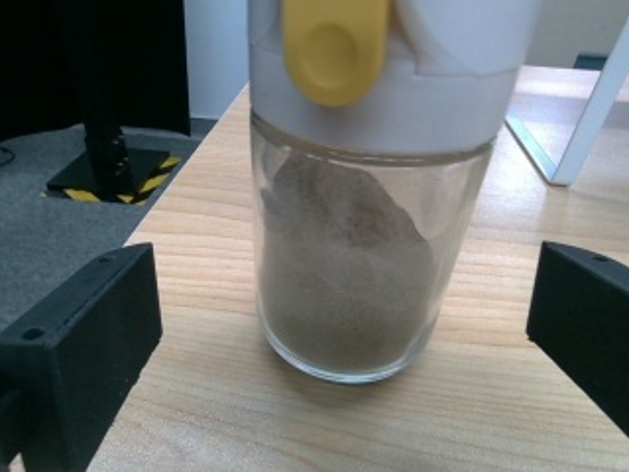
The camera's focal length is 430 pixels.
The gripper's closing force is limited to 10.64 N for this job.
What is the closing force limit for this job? 10.64 N
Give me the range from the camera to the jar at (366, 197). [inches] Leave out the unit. 3.3
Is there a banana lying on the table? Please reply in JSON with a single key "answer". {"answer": "no"}
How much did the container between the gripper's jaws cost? Can't tell from the photo.
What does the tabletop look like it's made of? It seems to be made of light-coloured wood or a wood-look laminate.
